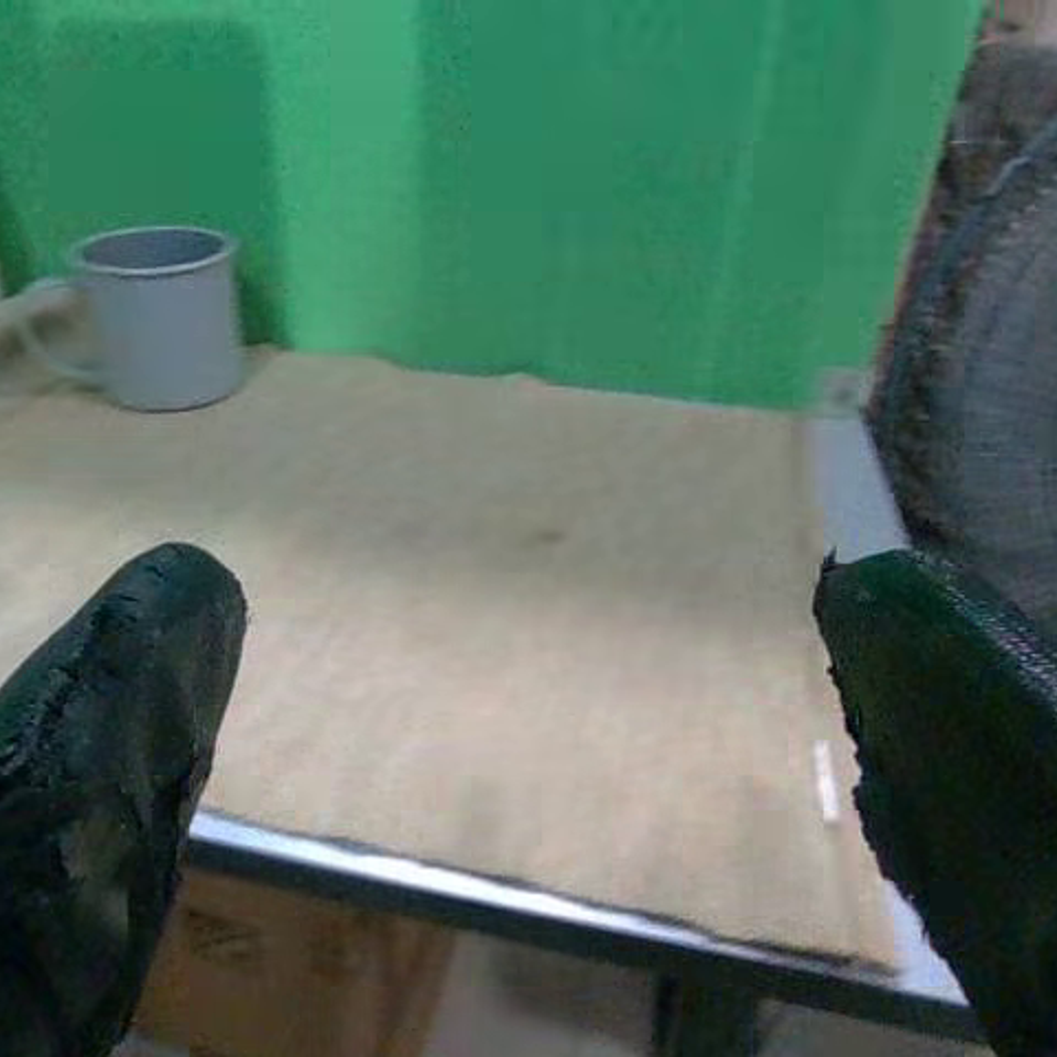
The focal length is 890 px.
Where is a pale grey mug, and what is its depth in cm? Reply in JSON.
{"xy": [155, 285], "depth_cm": 45.8}
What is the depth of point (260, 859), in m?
0.256
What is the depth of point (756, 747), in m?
0.298
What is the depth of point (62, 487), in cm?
42.3
